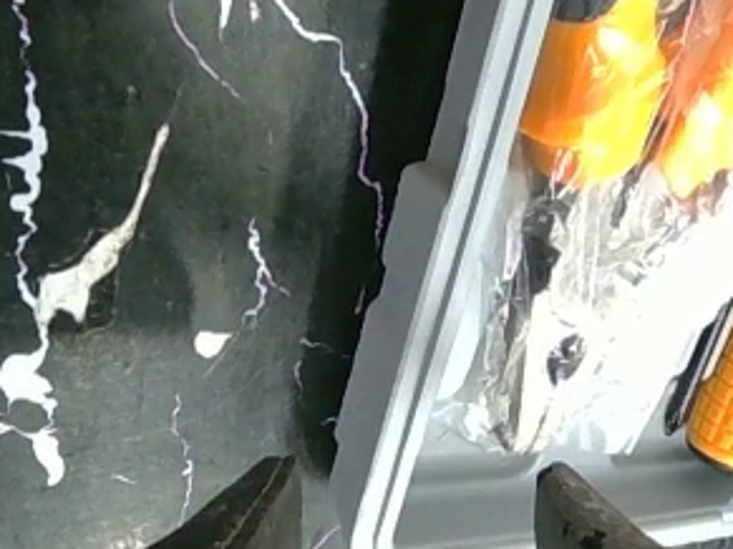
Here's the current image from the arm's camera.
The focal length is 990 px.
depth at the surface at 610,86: 15.1cm
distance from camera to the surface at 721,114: 16.3cm
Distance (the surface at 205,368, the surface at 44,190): 4.3cm
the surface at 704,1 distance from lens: 15.3cm
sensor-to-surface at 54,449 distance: 16.6cm
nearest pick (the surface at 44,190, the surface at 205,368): The surface at 44,190
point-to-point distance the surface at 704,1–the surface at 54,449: 12.8cm
